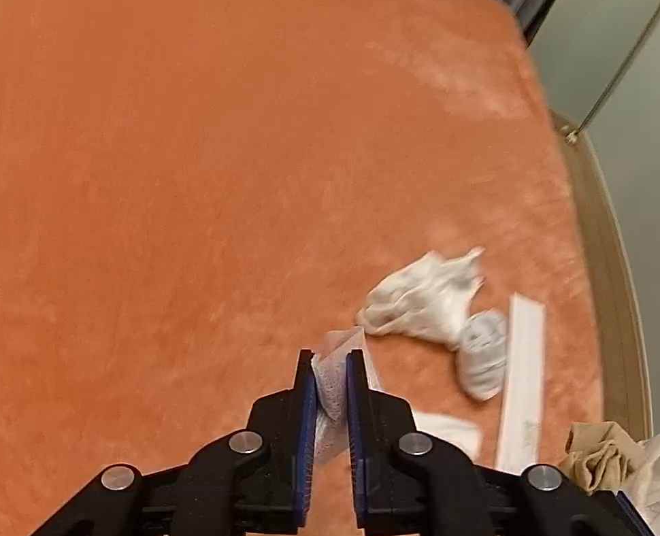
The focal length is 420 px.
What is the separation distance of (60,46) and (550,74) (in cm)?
201.6

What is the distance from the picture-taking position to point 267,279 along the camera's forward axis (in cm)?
34.1

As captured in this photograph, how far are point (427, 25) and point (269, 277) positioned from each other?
687 mm

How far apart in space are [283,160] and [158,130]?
0.441 feet

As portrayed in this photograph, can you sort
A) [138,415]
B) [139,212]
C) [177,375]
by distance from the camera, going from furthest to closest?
[139,212] > [177,375] > [138,415]

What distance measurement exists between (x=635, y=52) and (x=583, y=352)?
6.267 ft

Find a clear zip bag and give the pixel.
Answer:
[330,390]

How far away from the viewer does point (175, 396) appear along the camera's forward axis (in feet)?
0.89

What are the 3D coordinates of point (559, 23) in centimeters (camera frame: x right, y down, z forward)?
(105.5, -111.0, 147.0)

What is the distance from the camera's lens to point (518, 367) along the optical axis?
366mm

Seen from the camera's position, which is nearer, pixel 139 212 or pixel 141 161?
pixel 139 212

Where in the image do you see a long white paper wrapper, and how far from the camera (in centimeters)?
[524, 376], 36.2 centimeters

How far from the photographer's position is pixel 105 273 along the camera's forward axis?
29.7cm

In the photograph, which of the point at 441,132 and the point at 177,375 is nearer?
the point at 177,375

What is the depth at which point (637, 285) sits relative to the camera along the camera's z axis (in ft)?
3.99

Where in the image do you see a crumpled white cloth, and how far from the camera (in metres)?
(425, 301), 0.323 metres

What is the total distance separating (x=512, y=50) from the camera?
0.84 meters

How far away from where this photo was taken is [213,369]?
0.948 ft

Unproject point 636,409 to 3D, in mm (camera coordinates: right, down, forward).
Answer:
(967, 458, 1013)

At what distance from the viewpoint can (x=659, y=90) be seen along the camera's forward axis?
4.090 ft
